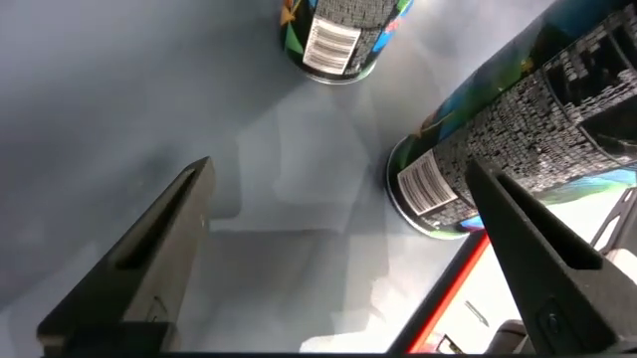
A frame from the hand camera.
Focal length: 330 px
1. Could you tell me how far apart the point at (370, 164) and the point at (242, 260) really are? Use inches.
~3.5 inches
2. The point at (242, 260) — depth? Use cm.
That's 16.0 centimeters.
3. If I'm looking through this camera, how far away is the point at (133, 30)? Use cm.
I'd say 18.9 centimeters.
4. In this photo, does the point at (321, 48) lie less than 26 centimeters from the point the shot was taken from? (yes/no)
Yes.
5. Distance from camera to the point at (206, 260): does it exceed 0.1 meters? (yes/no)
Yes.
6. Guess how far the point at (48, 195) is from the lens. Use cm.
15.3 centimeters.
